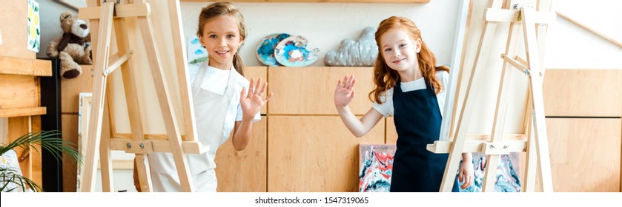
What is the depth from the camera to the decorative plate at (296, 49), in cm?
311.9
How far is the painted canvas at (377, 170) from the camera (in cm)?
297.9
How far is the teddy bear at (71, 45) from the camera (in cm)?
289.3
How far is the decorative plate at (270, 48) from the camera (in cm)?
316.6
